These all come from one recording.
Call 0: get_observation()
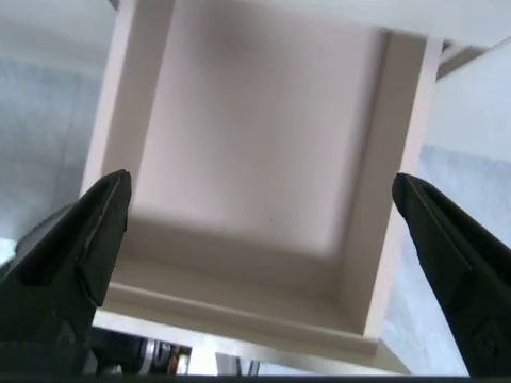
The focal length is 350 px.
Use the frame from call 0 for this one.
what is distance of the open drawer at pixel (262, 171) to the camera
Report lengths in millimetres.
520 millimeters
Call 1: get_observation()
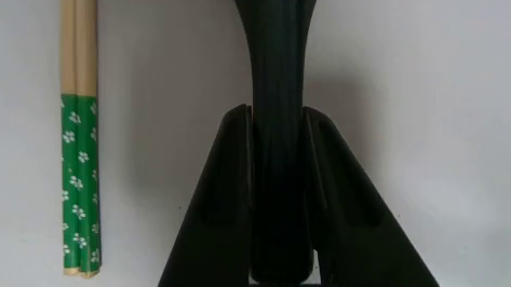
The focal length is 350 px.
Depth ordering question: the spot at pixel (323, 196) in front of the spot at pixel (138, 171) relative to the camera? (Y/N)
Y
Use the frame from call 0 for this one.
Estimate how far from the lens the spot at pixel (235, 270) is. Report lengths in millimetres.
518 millimeters
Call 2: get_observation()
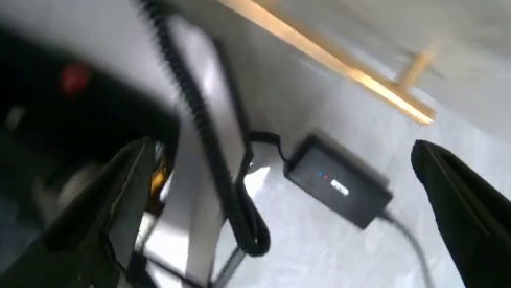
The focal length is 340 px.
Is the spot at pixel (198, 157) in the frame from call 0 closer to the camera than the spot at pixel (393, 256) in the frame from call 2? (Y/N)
Y
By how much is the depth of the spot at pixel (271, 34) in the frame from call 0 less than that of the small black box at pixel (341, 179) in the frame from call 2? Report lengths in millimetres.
173 millimeters
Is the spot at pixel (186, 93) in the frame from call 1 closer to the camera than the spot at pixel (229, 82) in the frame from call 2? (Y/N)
Y
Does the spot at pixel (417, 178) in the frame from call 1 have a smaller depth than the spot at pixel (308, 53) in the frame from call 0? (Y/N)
Y
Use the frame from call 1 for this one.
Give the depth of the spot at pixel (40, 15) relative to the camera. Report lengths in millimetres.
145 millimeters
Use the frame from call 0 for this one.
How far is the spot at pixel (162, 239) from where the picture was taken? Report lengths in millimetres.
514 millimeters
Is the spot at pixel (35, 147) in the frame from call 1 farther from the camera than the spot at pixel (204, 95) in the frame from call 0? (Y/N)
N
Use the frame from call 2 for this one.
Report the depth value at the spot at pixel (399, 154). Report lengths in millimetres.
694 millimeters
